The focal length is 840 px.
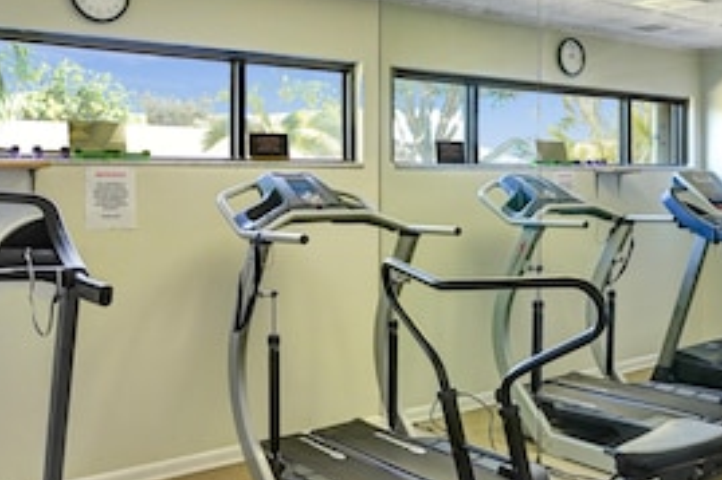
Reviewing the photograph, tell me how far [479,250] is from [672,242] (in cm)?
112

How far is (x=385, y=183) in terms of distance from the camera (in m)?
4.98

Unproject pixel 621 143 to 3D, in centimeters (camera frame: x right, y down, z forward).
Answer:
(156, -58, 486)

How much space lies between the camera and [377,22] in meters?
4.92

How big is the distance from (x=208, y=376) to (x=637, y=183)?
2.57 m

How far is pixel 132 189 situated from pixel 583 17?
267 centimetres

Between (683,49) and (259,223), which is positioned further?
(683,49)

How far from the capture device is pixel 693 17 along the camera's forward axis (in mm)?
4481

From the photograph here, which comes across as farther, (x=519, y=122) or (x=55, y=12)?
(x=519, y=122)

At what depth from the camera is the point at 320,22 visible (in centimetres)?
474

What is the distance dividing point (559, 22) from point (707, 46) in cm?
87

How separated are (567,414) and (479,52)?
2160 millimetres

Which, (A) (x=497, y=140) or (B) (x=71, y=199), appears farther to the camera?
(A) (x=497, y=140)

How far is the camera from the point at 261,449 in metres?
3.92

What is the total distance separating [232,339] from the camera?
3.98 meters

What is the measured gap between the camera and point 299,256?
183 inches

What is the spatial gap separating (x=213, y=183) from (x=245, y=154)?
31 cm

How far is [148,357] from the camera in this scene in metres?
4.32

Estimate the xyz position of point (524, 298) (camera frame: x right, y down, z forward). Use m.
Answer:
(0.96, 0.34, 4.87)

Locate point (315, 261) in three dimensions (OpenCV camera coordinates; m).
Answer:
(-0.23, 0.11, 4.71)

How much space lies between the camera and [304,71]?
15.8 feet
